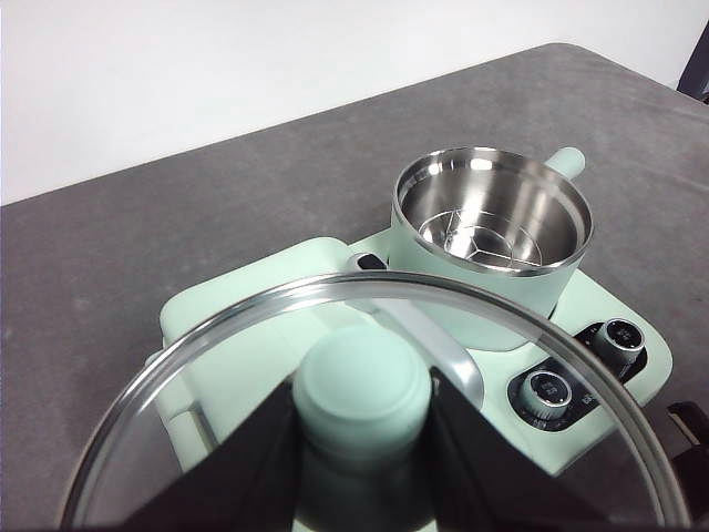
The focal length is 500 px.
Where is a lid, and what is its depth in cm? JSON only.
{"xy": [324, 405], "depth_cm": 10.1}
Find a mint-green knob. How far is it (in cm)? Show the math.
Location: (362, 382)
Opposite edges: (331, 455), (393, 332)
Span in pixels = √((393 − 331)² + (455 − 332)²) = 138 px
True span ≈ 3.0 cm
Depth = focal length × true span ÷ span in pixels = 500 × 3.0 ÷ 138 = 10.9 cm
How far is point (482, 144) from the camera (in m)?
0.724
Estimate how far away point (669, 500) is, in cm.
12.7
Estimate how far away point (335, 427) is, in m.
0.099
